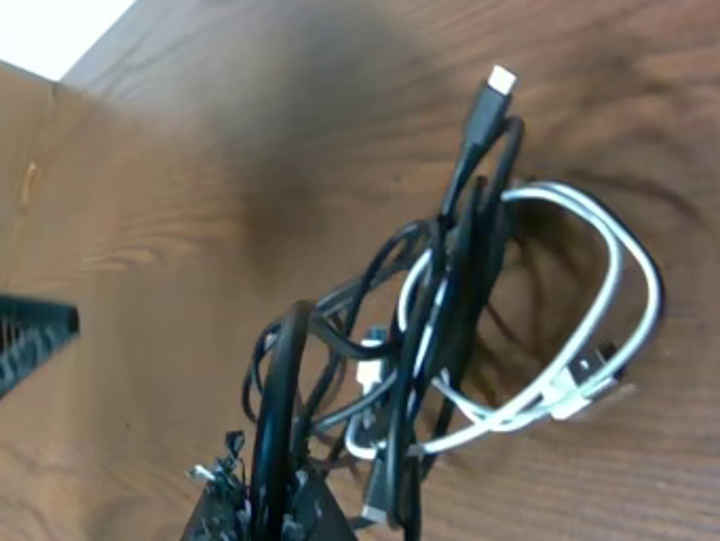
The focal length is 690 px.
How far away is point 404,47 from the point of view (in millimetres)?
370

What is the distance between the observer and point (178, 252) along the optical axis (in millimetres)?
518

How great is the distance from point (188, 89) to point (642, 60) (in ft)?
1.332

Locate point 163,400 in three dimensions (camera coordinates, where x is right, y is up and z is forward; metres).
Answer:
(-0.141, -0.094, 0.477)

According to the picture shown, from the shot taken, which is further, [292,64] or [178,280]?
[178,280]

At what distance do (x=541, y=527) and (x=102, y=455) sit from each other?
1.305ft

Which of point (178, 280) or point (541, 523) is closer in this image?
point (541, 523)

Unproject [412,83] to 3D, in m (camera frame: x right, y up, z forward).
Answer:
(0.025, 0.095, 0.358)

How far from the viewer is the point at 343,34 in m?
0.419

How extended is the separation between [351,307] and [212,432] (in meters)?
0.151

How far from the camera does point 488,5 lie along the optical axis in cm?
33.2

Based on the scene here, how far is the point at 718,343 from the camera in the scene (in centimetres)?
22.4

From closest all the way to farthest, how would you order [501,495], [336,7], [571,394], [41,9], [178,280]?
[571,394]
[501,495]
[336,7]
[178,280]
[41,9]

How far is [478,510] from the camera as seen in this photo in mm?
268

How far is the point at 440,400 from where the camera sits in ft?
0.954

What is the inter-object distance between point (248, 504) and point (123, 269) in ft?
1.790

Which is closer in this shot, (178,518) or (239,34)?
(178,518)

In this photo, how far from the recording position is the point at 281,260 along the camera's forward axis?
1.340 feet

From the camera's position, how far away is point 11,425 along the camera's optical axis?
2.414 ft

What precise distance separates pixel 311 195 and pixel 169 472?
0.685 ft

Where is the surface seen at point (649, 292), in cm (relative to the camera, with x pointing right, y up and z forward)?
(9.3, -0.7, 24.3)

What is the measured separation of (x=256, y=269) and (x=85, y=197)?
1.318ft

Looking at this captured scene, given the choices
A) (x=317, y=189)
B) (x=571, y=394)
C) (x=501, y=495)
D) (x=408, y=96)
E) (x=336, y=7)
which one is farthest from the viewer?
(x=336, y=7)
